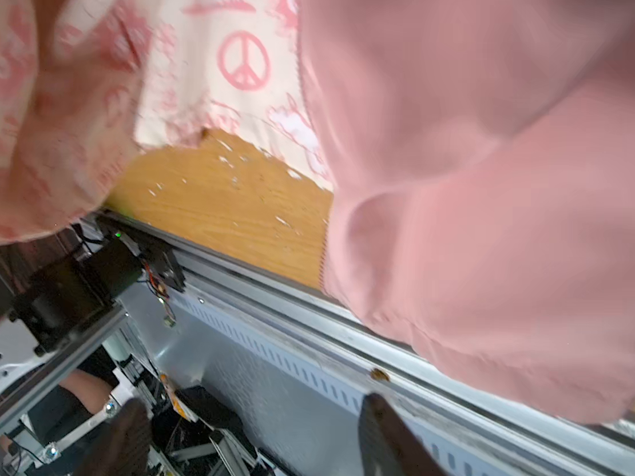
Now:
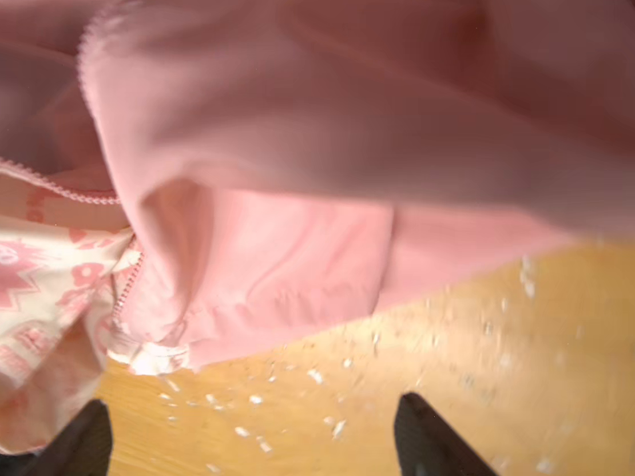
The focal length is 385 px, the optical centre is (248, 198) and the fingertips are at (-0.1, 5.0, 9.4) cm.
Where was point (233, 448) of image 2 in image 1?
[291, 195]
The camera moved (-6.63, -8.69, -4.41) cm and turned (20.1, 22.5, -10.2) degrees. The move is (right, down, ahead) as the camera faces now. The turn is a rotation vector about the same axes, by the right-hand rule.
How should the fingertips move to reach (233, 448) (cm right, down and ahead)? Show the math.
Same point in image 1: (291, 195)
Lens distortion: small, but non-square pixels can throw off triangulation
Depth by eye ≈ 27.7 cm
Right of the camera ≈ -1.1 cm
Down from the camera ≈ 16.9 cm
From the fingertips = (right, down, depth) − fingertips = (-1.1, 16.9, 27.7) − (-0.1, 5.0, 9.4) = (-1.0, 11.9, 18.3) cm
Between the fingers? no
